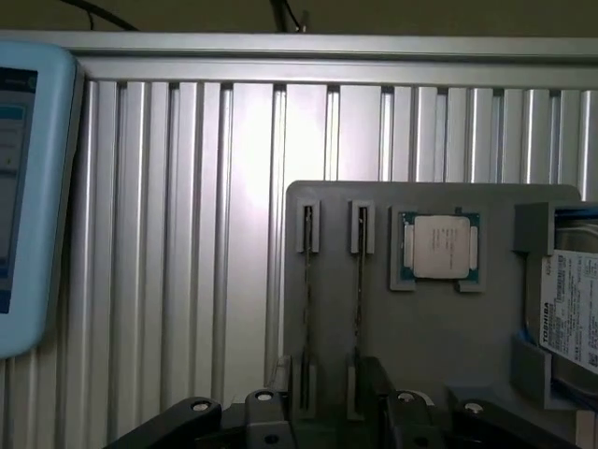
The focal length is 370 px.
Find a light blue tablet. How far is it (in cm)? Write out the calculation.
Position in the image: (40, 75)
Endpoints: (41, 44), (41, 337)
Apparent span = 337 − 44 = 293 px
Actual span ≈ 19.7 cm
Depth = focal length × actual span ÷ apparent span = 370 × 19.7 ÷ 293 = 24.9 cm
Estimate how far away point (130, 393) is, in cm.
27.5
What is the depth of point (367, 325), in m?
0.261
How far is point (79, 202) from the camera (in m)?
0.277
